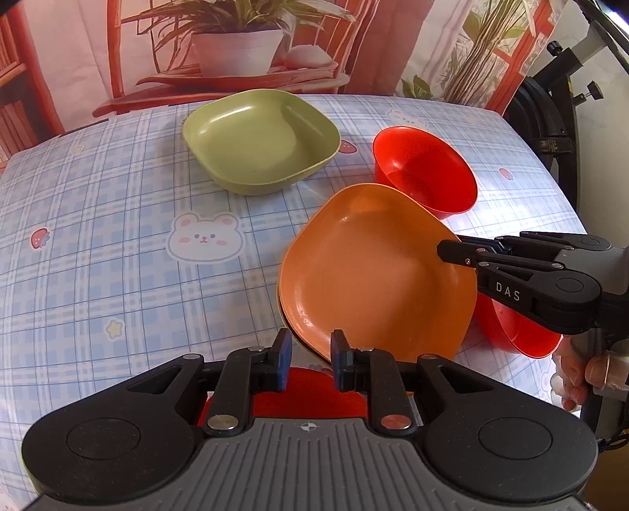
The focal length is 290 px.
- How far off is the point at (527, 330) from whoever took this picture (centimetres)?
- About 22.5 cm
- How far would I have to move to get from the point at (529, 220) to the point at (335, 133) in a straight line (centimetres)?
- About 28.7 cm
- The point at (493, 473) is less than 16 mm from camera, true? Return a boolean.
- False
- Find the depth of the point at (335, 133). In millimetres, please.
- About 268 mm
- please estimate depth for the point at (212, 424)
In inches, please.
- About 2.2 in
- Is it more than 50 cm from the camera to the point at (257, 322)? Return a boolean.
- False
